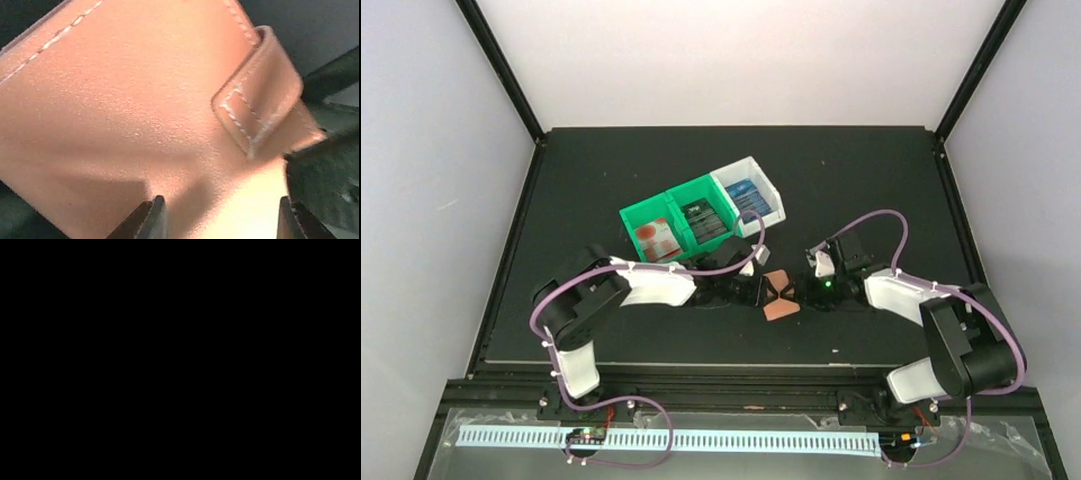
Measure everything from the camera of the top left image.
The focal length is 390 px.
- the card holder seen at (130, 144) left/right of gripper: left
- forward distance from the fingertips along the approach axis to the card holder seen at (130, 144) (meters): 0.006
